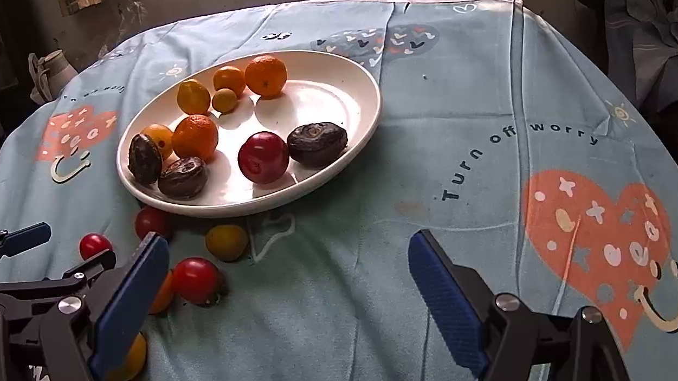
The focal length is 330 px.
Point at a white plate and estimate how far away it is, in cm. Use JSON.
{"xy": [327, 88], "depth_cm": 35.4}
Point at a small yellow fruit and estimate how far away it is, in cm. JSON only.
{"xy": [224, 240], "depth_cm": 21.1}
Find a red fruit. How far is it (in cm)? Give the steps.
Position in the image: (263, 156)
Edges: (247, 177), (280, 138)
Size in the image = √((280 − 247)² + (177 − 138)²) = 51 px
Real size ≈ 3.8 cm
Depth = focal length × real size ÷ size in the image = 330 × 3.8 ÷ 51 = 24.6 cm
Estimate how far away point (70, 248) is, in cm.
24.4
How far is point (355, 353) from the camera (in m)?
0.15
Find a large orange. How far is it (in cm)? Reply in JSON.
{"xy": [194, 137], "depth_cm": 28.0}
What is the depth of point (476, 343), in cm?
6.0
